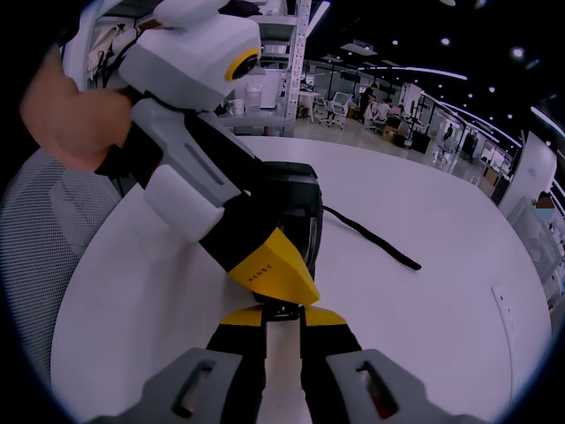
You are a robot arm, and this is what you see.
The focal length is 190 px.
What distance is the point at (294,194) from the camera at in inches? 4.1 inches
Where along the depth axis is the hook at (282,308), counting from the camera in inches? 4.8 inches
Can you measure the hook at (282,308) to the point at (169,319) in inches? 3.6 inches
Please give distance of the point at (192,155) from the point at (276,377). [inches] 5.5 inches
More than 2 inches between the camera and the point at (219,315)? Yes
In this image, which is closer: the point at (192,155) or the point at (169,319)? The point at (192,155)
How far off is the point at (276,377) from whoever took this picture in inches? 3.6 inches
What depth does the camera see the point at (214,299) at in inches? 5.2 inches
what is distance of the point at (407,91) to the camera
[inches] 141.9 inches
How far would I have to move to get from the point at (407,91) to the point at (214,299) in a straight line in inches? 246.1 inches
